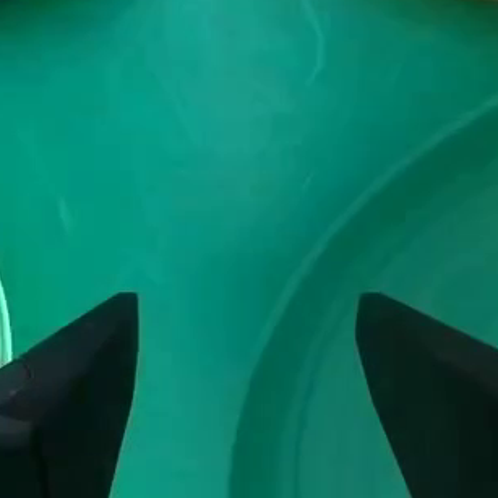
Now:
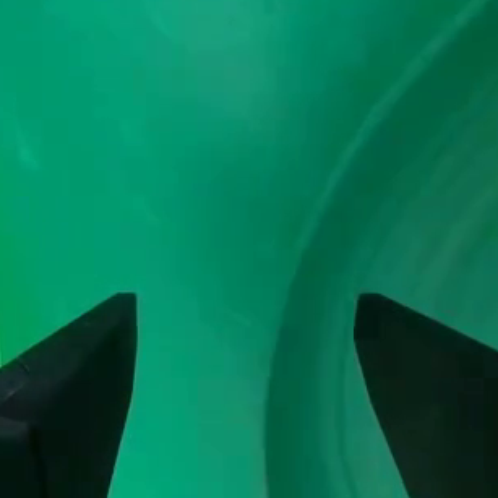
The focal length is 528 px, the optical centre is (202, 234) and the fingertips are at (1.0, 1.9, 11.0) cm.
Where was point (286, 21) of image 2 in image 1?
[287, 143]
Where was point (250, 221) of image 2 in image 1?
[243, 294]
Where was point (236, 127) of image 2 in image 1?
[241, 217]
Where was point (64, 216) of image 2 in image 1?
[88, 271]
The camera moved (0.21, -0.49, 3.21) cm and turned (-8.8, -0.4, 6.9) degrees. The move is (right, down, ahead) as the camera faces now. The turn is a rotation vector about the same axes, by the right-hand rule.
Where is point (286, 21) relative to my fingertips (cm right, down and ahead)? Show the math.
In image 1: (287, 143)
Lens distortion: small
With the camera's turn undone = (287, 143) rotated by (8.8, 0.4, -6.9) degrees = (277, 46)
Disparity in y = 46 − 21 = 25 px
Pixels from centre = 46 − 234 = -188 px
Depth = (focal length × move down − pixels from centre × move ahead) / disparity = (528 × (-0.49) − (-188) × 3.21) / 25 = (-258.72 − (-603.48)) / 25 = 344.76 / 25 = 13.8 cm
Right of the camera = (x − centre x) × depth / focal length = (286 − 202) × 13.8 / 528 = 2.2 cm
Down from the camera = (y − centre y) × depth / focal length = (21 − 234) × 13.8 / 528 = -5.6 cm
From the fingertips = (right, down, depth) − fingertips = (2.2, -5.6, 13.8) − (1.0, 1.9, 11.0) = (1.2, -7.5, 2.8) cm
Between the fingers? no
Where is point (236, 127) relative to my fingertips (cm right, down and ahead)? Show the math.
In image 1: (241, 217)
Lens distortion: small
With the camera's turn undone = (241, 217) rotated by (8.8, 0.4, -6.9) degrees = (238, 130)
Disparity in y = 130 − 127 = 3 px, too small to triangulate
Depth ≈ 14.0 cm
Right of the camera = (x − centre x) × depth / focal length = (236 − 202) × 14.0 / 528 = 0.9 cm
Down from the camera = (y − centre y) × depth / focal length = (127 − 234) × 14.0 / 528 = -2.8 cm
From the fingertips = (right, down, depth) − fingertips = (0.9, -2.8, 14.0) − (1.0, 1.9, 11.0) = (-0.1, -4.7, 3.0) cm
Between the fingers? no
